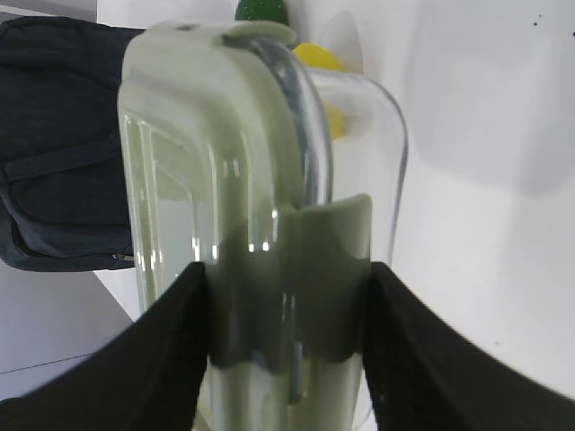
In this image, the depth of the lunch box @ (260, 225) is roughly 8.8 cm.
The z-distance from the camera to the spot at pixel (165, 130) is 11.4 cm.
The straight-line distance between the spot at pixel (271, 333) and the lunch box @ (260, 225) is 2.4 cm.
The straight-line distance between the spot at pixel (165, 130) and the spot at pixel (20, 329) is 174.4 cm.
The z-distance from the camera to the spot at pixel (97, 389) is 6.5 cm.
Seen from the camera, the spot at pixel (256, 110) lies at a depth of 8.4 cm.
The spot at pixel (388, 75) appears at a camera distance of 27.2 cm.
Of the spot at pixel (219, 124) and the spot at pixel (20, 329), the camera is closer to the spot at pixel (219, 124).
